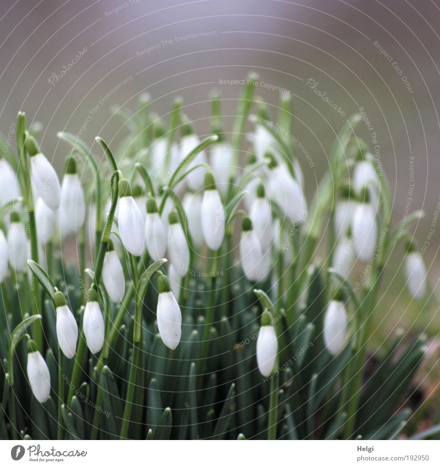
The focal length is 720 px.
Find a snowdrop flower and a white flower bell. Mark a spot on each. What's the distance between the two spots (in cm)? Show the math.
Snowdrop flower: pixel (130, 221), depth ≈ 22.3 cm
White flower bell: pixel (212, 214), depth ≈ 24.3 cm
Gap in the image plane ≈ 2.5 cm
Depth gap = 24.3 − 22.3 = 2.0 cm
Distance = √(gap in the image plane² + depth gap²) = √(2.5² + 2.0²) = 3.2 cm
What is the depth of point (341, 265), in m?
0.295
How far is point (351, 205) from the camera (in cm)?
28.5
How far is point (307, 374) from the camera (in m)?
0.279
